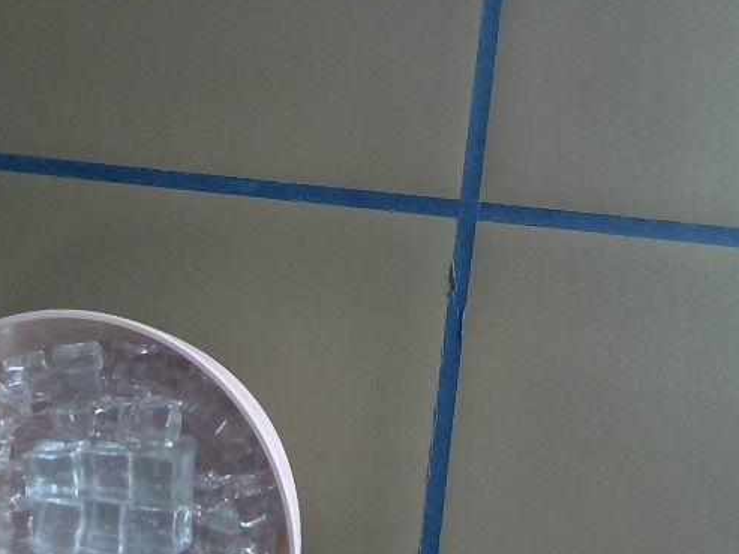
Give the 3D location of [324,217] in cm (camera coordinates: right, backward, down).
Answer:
(-2.5, -38.0, -3.3)

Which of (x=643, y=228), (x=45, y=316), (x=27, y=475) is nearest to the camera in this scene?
(x=45, y=316)

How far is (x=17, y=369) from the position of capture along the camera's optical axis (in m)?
0.340

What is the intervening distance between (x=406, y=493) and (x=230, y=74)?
25.0 centimetres

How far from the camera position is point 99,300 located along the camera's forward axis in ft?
1.300

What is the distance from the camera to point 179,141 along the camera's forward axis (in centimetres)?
39.2

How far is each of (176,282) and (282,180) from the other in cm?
8.2

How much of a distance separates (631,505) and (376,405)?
141 mm

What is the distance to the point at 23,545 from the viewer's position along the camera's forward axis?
13.46 inches

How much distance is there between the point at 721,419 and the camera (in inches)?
13.88

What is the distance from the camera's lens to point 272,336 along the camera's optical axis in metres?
0.383

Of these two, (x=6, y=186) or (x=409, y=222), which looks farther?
(x=6, y=186)

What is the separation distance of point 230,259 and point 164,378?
0.256ft

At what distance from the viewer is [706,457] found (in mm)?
353

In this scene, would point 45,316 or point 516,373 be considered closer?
point 45,316

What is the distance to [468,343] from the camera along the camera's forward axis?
0.369 m

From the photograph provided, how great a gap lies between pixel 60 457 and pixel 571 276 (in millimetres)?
266

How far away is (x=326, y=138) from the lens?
38.1cm

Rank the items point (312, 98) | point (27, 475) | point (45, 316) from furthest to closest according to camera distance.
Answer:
point (312, 98), point (27, 475), point (45, 316)

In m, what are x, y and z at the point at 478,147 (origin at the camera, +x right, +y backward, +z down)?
(0.059, -0.370, -0.070)

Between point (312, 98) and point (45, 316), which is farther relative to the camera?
point (312, 98)

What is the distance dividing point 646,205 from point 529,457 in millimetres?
146

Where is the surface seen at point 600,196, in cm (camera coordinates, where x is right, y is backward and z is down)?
(12.2, -36.1, -4.2)
